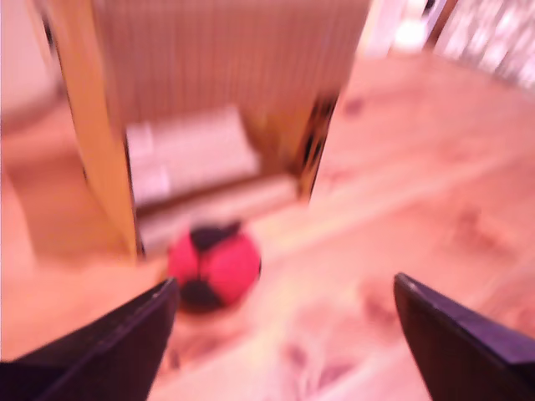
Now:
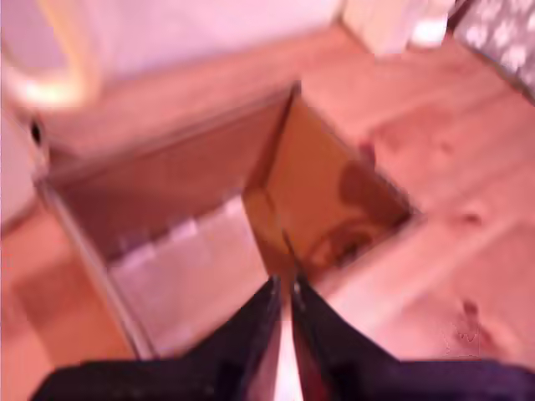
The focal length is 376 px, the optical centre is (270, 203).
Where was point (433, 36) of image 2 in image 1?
[414, 43]
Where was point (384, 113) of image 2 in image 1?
[371, 88]
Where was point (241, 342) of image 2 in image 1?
on the gripper
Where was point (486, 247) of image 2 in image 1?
[479, 178]
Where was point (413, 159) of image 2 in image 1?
[399, 116]
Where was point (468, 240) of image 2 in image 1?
[459, 171]
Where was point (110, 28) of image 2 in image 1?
out of view
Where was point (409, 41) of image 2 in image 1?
[392, 47]
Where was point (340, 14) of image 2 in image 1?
hidden
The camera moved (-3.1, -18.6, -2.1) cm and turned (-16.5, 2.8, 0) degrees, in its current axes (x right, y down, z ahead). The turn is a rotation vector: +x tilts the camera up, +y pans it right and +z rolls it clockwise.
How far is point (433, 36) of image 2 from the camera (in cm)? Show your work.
Same point in image 1: (414, 43)
Lens distortion: small
With the camera's turn undone = (414, 43) rotated by (16.5, -2.8, 0) degrees = (418, -102)
Parallax in y = -102 − 36 = -138 px
Pixels from centre = -102 − 203 = -305 px
Depth = (focal length × move down − pixels from centre × move ahead) / parallax = (376 × (-18.6) − (-305) × (-2.1)) / (-138) = (-6993.6 − 640.5) / (-138) = -7634.1 / (-138) = 55.3 cm
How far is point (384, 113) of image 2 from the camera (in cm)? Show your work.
Same point in image 1: (371, 88)
Lens distortion: small
With the camera's turn undone = (371, 88) rotated by (16.5, -2.8, 0) degrees = (365, -43)
Parallax in y = -43 − 113 = -156 px
Pixels from centre = -43 − 203 = -246 px
Depth = (focal length × move down − pixels from centre × move ahead) / parallax = (376 × (-18.6) − (-246) × (-2.1)) / (-156) = (-6993.6 − 516.6) / (-156) = -7510.2 / (-156) = 48.1 cm
